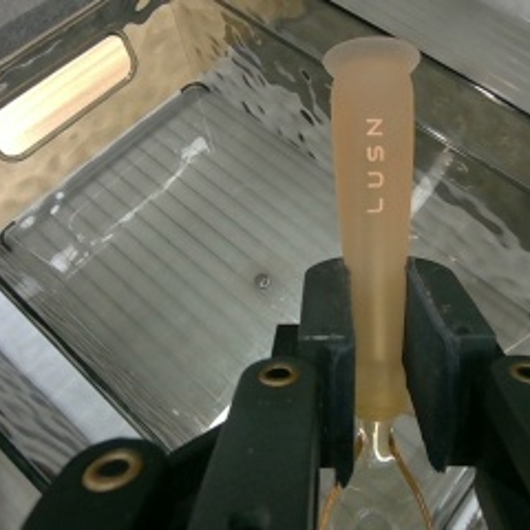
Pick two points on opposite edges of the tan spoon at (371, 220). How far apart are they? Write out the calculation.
Physical size ≈ 7.2 cm
Opposite edges: (371, 38), (371, 418)
Size in the image = 418 - 38 = 380 px
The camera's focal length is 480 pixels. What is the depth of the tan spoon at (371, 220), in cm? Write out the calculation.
Distance from the camera = focal length × physical size / size in the image = 480 × 7.2 / 380 = 9.1 cm
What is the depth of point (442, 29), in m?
0.324
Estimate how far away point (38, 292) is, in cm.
23.8
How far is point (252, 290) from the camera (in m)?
0.243
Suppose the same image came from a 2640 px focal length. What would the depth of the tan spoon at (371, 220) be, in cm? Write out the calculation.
Distance from the camera = focal length × physical size / size in the image = 2640 × 7.2 / 380 = 50.0 cm
